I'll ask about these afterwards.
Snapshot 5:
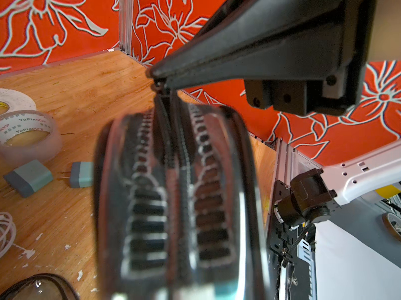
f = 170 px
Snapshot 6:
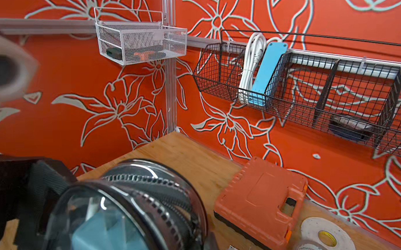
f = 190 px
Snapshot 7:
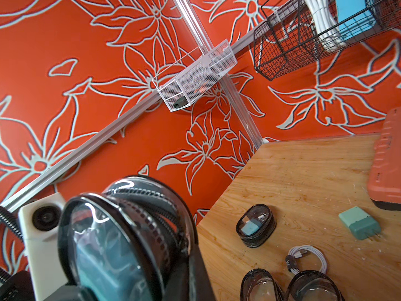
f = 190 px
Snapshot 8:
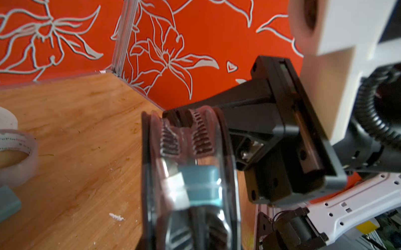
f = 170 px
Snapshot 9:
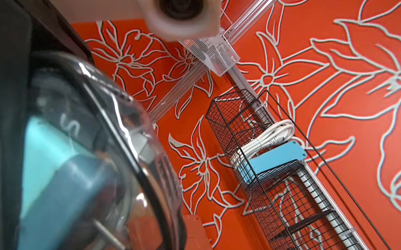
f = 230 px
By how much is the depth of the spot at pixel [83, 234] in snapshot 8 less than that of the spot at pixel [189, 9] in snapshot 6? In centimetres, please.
44
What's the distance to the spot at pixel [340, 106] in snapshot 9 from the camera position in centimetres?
59
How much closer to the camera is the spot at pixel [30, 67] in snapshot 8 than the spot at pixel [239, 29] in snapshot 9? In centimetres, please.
37
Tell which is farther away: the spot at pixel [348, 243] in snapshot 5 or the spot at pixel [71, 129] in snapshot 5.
spot at pixel [348, 243] in snapshot 5
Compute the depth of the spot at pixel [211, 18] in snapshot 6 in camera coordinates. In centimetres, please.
67
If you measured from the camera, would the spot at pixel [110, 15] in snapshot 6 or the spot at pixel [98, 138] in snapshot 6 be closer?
spot at pixel [110, 15] in snapshot 6
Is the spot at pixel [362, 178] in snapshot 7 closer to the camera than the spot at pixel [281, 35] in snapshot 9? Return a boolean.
true
